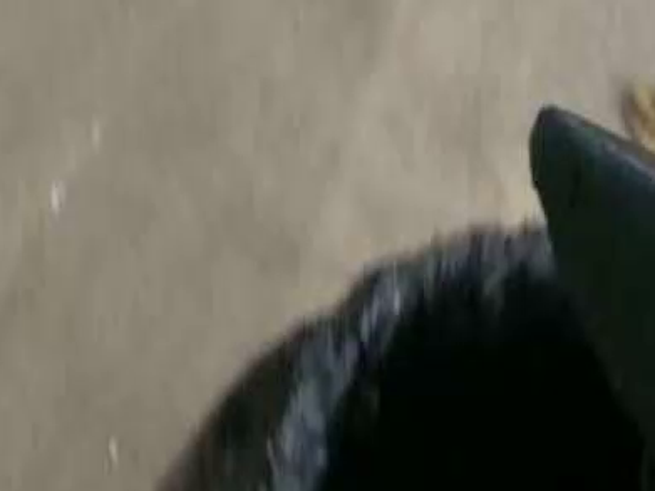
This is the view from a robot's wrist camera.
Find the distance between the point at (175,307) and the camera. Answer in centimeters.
56.5cm.

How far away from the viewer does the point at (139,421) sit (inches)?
20.6in.

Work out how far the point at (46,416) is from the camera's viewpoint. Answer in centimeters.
49.9cm.

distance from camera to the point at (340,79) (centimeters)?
71.6cm.

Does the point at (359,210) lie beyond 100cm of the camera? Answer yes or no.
No.

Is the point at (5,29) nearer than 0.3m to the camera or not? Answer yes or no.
No.

